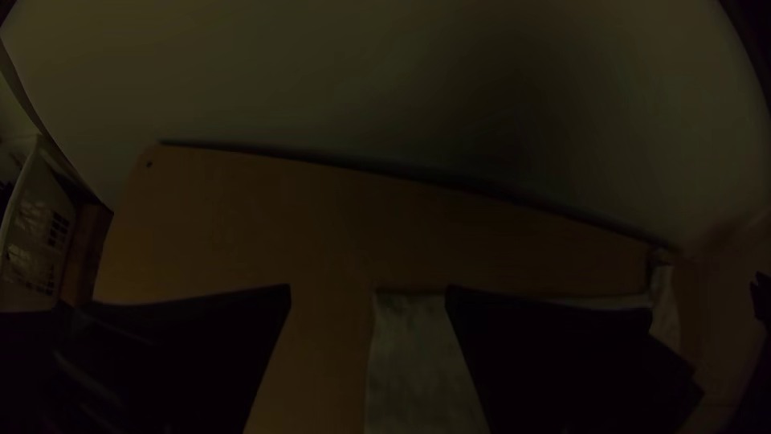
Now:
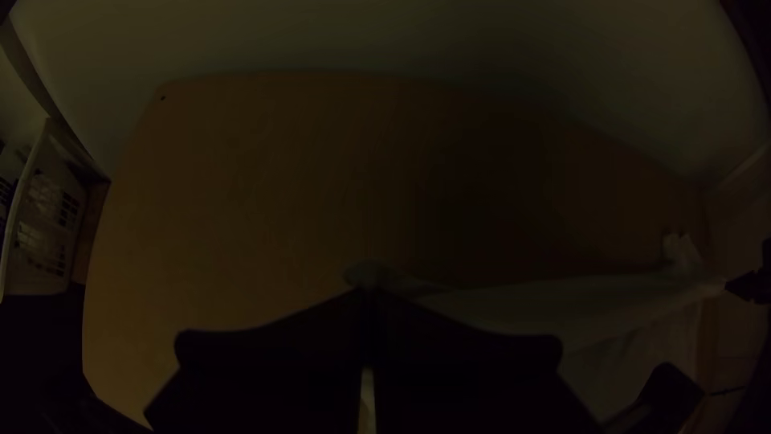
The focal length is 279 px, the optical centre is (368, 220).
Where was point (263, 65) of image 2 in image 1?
[258, 138]
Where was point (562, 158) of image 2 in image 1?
[564, 266]
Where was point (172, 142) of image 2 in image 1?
[159, 226]
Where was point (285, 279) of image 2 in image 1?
[281, 401]
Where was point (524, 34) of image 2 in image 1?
[553, 135]
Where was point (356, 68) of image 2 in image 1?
[362, 154]
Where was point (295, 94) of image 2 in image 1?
[293, 187]
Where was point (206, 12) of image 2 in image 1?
[193, 72]
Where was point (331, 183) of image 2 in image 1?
[327, 311]
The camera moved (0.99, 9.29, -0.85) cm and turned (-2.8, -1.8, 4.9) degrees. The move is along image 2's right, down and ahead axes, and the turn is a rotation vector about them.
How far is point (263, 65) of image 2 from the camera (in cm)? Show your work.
In image 1: (258, 138)
Lens distortion: too large to triangulate
Depth by eye ~ 27.2 cm
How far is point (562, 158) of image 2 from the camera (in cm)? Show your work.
In image 1: (564, 266)
Lens distortion: too large to triangulate
Depth by eye ~ 26.1 cm
